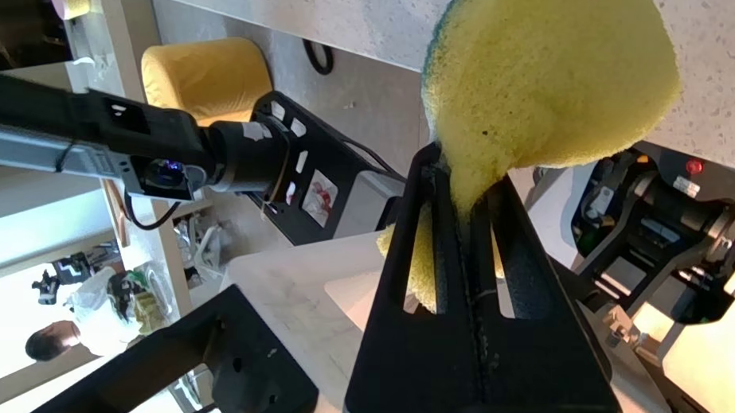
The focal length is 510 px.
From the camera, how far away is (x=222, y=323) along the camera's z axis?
1.026 feet

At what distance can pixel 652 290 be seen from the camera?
865 millimetres

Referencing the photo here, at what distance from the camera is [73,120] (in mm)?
443

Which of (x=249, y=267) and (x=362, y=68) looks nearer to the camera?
(x=249, y=267)

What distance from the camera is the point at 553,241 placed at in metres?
1.142

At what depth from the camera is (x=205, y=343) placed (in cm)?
31.8

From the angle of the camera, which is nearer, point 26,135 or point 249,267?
point 249,267

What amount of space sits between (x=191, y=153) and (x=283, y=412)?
13.85 inches

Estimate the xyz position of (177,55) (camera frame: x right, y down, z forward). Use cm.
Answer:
(-79.2, -63.6, 219.2)

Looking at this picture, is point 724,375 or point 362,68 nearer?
point 724,375

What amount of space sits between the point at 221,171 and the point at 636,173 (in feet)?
2.584

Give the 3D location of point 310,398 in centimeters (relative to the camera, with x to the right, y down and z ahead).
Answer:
(-2.9, 9.7, 26.8)

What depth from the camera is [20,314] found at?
460.3 centimetres

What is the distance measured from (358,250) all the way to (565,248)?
85.8 cm

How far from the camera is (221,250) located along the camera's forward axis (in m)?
3.942

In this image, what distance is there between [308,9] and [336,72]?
1.535m

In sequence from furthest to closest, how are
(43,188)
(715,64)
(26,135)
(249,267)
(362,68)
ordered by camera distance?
(43,188)
(362,68)
(26,135)
(249,267)
(715,64)

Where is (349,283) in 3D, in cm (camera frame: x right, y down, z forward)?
(-1.1, 5.2, 35.6)

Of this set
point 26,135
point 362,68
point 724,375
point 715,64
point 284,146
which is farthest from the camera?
point 362,68

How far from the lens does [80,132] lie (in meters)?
0.444

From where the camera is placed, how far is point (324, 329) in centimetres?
30.9

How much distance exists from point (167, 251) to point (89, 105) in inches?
41.55

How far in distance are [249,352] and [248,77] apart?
7.266 feet
